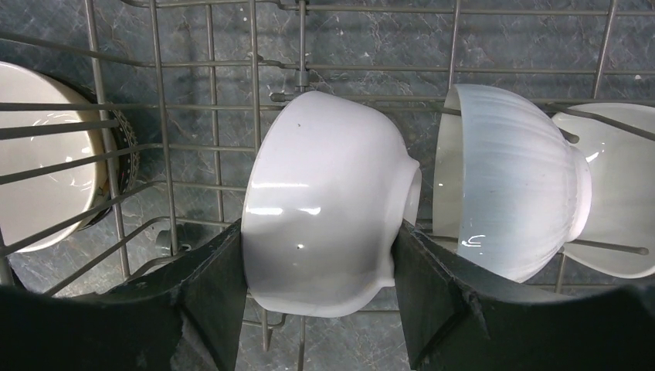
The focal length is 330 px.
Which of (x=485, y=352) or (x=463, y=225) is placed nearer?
(x=485, y=352)

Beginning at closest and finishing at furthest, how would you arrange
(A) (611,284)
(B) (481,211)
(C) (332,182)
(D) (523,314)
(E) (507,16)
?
(D) (523,314) → (C) (332,182) → (B) (481,211) → (E) (507,16) → (A) (611,284)

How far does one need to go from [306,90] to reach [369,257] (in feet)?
0.61

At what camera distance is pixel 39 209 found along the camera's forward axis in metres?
0.20

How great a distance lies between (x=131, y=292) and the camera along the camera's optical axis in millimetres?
69

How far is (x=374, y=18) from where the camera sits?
26.4 centimetres

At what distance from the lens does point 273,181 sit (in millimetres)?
119

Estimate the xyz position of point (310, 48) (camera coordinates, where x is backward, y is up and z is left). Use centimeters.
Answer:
(-26.9, 11.2, 1.2)

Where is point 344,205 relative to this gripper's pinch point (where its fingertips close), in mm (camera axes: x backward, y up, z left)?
(29, 10, -8)

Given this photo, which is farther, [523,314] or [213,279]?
[213,279]

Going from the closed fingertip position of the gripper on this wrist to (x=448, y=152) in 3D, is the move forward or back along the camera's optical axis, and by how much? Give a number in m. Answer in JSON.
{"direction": "forward", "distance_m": 0.088}

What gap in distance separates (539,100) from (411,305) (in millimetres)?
244

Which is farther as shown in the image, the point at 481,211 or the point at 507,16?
the point at 507,16

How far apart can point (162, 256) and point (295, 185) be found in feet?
0.79

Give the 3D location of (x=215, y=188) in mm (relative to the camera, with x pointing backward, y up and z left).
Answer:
(-285, -1, 95)

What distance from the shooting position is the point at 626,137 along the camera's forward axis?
0.616 ft

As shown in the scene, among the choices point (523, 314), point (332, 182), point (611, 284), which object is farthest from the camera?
point (611, 284)

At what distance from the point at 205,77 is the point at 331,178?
0.666 feet

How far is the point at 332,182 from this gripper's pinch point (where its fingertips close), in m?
0.04

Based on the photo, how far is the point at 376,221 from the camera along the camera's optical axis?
0.12 m

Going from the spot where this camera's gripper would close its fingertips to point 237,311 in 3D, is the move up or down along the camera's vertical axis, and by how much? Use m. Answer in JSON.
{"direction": "down", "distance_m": 0.027}

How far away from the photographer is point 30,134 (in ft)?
0.47

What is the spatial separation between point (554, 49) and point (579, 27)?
24 millimetres

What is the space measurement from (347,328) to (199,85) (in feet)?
0.85

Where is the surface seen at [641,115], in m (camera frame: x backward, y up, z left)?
(-0.182, 0.039, -0.173)

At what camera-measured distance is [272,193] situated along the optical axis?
11.9 cm

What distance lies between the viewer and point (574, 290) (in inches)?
12.52
